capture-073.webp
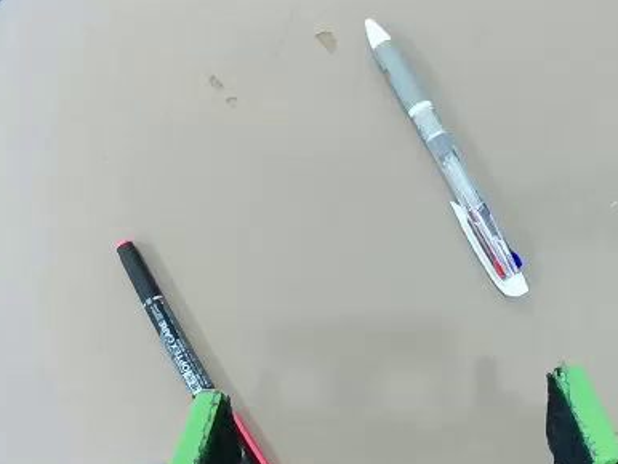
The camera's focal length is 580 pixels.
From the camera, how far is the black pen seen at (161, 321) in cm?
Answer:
The black pen seen at (161, 321) appears at a camera distance of 26 cm.
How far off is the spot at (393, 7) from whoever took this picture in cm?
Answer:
The photo places the spot at (393, 7) at a depth of 26 cm.
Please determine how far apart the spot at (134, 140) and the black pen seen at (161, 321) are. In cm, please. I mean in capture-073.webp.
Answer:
The distance from the spot at (134, 140) to the black pen seen at (161, 321) is 9 cm.
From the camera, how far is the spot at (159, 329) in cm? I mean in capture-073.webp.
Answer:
The range from the camera to the spot at (159, 329) is 26 cm.
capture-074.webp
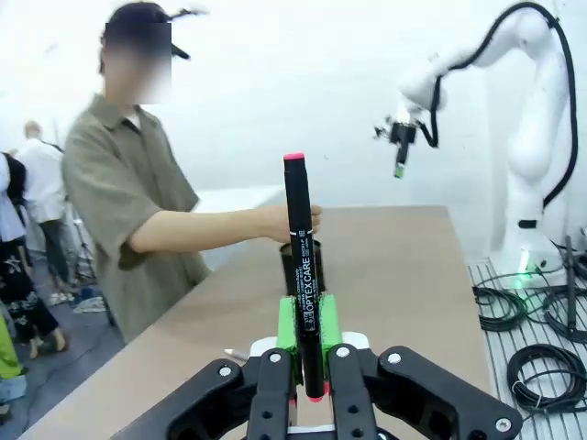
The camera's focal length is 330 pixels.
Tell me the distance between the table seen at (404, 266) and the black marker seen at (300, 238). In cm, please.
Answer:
The real-world distance between the table seen at (404, 266) and the black marker seen at (300, 238) is approximately 63 cm.
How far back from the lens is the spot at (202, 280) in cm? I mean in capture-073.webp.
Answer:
Seen from the camera, the spot at (202, 280) lies at a depth of 27 cm.
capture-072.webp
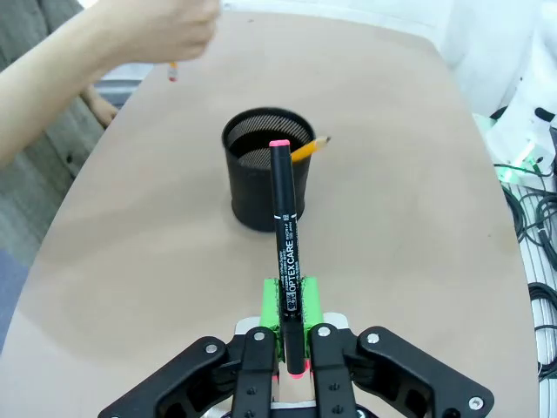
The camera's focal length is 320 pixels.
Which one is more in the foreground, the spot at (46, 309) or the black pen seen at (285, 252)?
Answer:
Comparing the spot at (46, 309) and the black pen seen at (285, 252), the smaller distance from the camera belongs to the black pen seen at (285, 252).
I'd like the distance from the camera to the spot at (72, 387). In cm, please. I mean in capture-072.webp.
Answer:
The spot at (72, 387) appears at a camera distance of 22 cm.
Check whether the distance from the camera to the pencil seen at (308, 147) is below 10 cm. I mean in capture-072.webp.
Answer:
No
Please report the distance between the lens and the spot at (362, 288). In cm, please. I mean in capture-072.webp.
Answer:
The spot at (362, 288) sits 29 cm from the camera.
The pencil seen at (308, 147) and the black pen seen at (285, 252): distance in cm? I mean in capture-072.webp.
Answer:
The distance from the pencil seen at (308, 147) to the black pen seen at (285, 252) is 14 cm.
